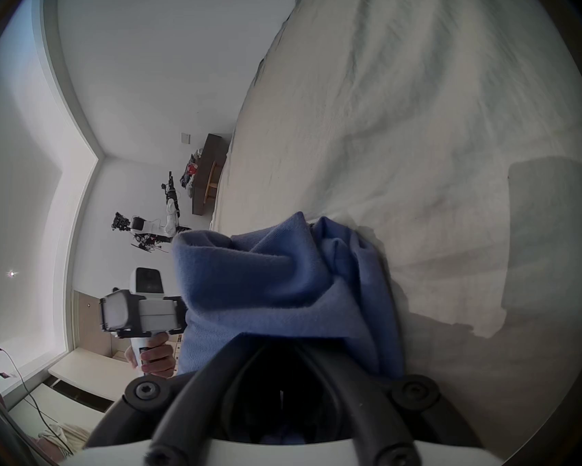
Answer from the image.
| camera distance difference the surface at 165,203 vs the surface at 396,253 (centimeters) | 210.3 |
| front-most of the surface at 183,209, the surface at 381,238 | surface at 381,238 |
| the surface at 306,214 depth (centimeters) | 14.7 |
